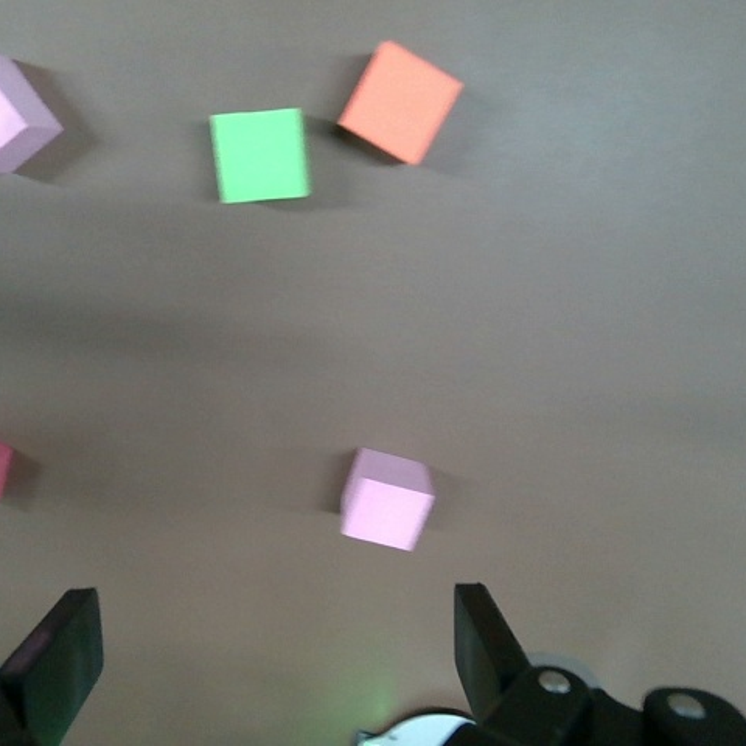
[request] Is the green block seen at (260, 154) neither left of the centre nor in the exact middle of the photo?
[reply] no
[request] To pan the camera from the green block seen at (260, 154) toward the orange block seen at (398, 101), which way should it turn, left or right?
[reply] right
